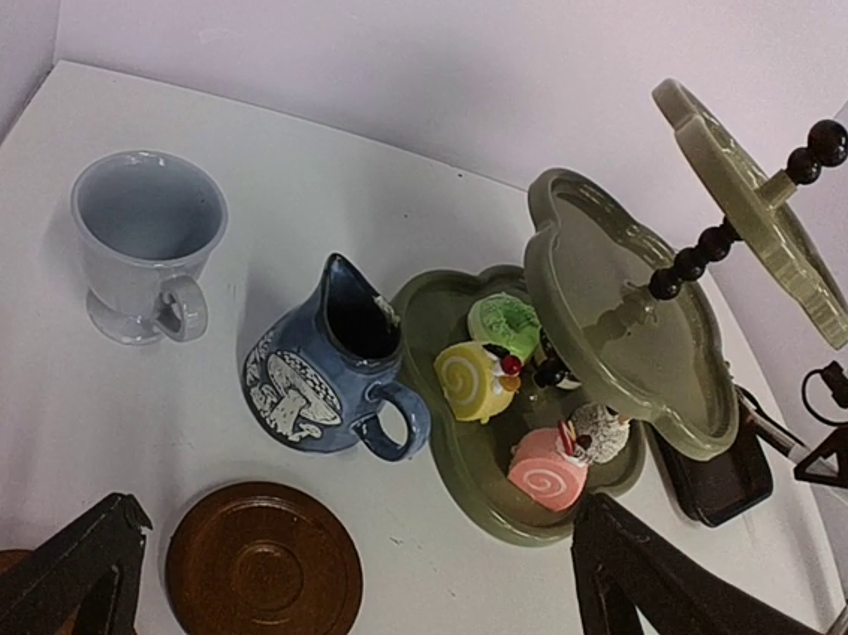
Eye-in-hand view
Operator: If the pale cup at pixel <144, 238> is tapped gently on its left side as the camera sees it, so it shifts a bit, are the yellow roll at pixel <476, 380> and the pale cup at pixel <144, 238> further apart or closer together afterwards?
Robot: Closer together
Operator: If the arm on the image's right takes whichever of the two is further right, which does it take, the blue jug at pixel <317, 383> or the green donut at pixel <503, 323>?
Robot: The green donut
Operator: Does nudging the blue jug at pixel <317, 383> on its right side, as the camera sees it, move it closer or farther, relative to the green donut at pixel <503, 323>?
Robot: Farther
Operator: Suppose a robot labels objects in order along a horizontal pass, and the yellow roll at pixel <476, 380> gets a later label than the pale cup at pixel <144, 238>. Did it start at the left or right?
Robot: Left
Operator: In pixel coordinates with the origin at the top-left and y increasing downward, which has the larger y value: the pale cup at pixel <144, 238> or the pink roll at pixel <548, 472>?
Robot: The pink roll
